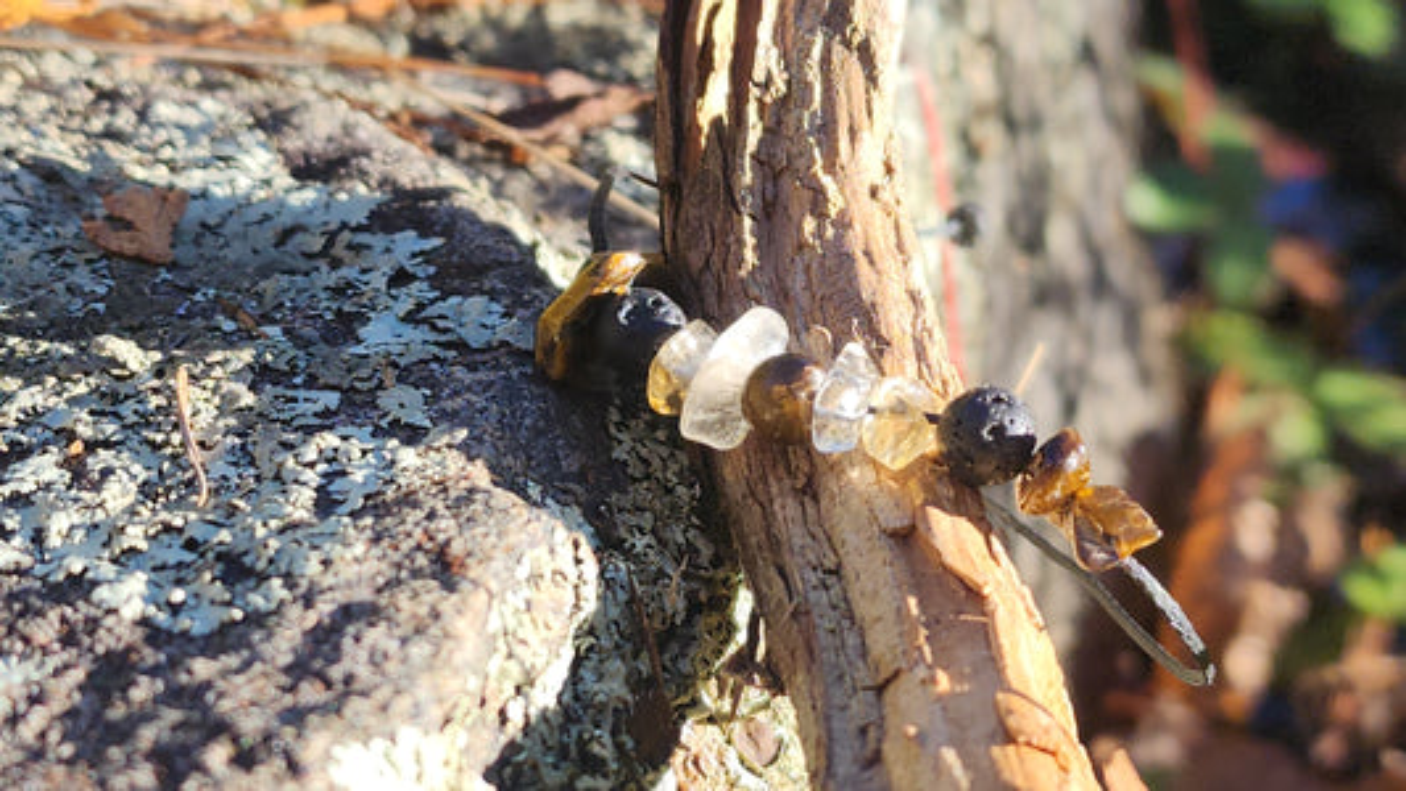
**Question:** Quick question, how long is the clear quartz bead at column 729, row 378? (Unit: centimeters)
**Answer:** 1.3

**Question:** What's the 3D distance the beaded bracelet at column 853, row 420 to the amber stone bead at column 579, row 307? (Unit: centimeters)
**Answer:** 2.9

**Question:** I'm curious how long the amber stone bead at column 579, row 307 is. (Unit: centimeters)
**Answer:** 1.3

